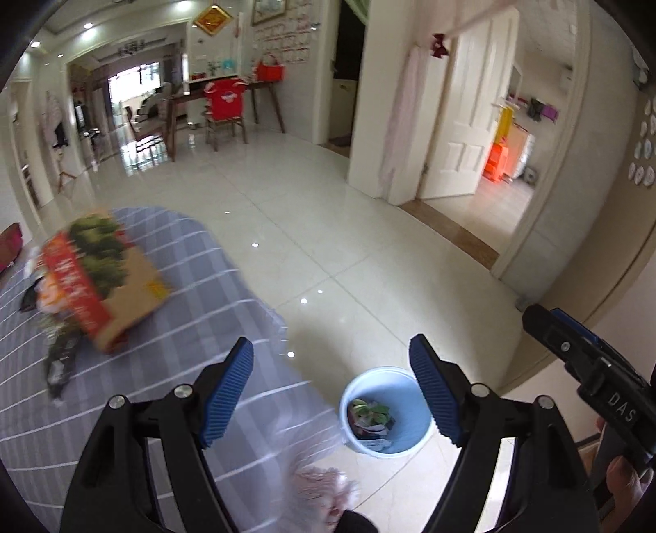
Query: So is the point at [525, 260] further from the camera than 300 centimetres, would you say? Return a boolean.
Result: False
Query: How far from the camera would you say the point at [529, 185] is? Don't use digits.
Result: Two hundred eighty-two centimetres
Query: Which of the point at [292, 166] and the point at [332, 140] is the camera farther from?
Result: The point at [332, 140]
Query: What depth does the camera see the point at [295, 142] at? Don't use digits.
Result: Two hundred fifty-two centimetres
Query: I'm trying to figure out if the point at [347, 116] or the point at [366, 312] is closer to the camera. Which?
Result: The point at [366, 312]
